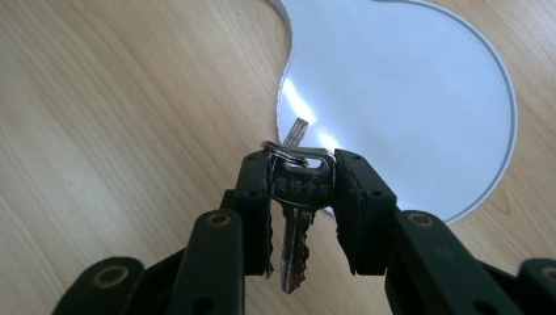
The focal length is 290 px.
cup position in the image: Not visible
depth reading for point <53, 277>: 209 mm
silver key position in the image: <298, 197>
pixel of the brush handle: No brush handle visible
